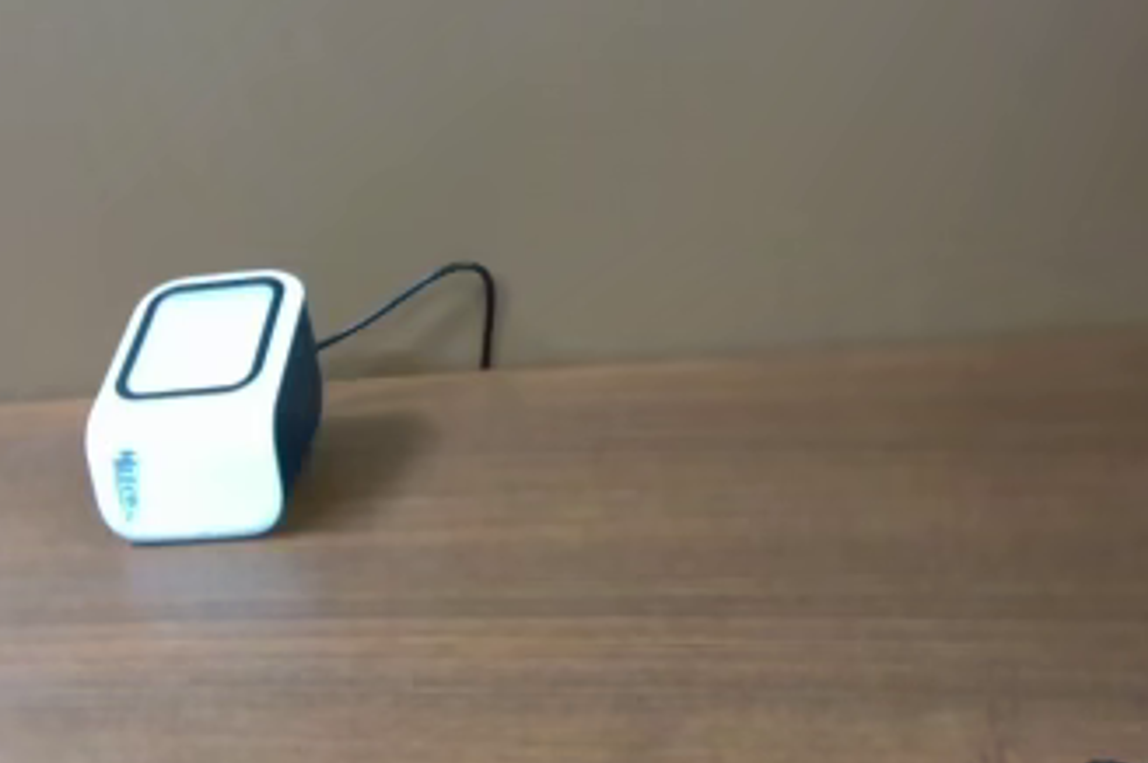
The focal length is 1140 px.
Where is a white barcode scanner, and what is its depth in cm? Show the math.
Location: (211, 400)
Opposite edges: (92, 406), (320, 406)
Apparent size = 320 - 92 = 228 px
True size ≈ 10.3 cm
Depth = focal length · true size / apparent size = 1140 · 10.3 / 228 = 51.5 cm
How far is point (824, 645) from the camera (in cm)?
39.3
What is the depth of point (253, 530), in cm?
51.2
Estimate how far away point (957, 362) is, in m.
0.58
